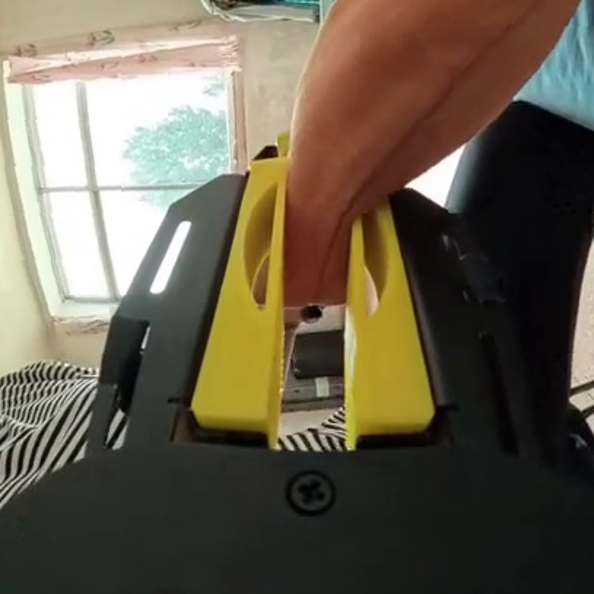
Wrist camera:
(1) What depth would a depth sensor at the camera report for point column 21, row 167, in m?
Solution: 4.09 m
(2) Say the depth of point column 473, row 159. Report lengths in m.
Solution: 0.47 m
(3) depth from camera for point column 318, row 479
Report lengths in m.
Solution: 0.06 m
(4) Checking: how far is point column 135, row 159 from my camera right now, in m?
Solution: 4.33 m
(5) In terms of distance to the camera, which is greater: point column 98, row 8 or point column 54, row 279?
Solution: point column 54, row 279
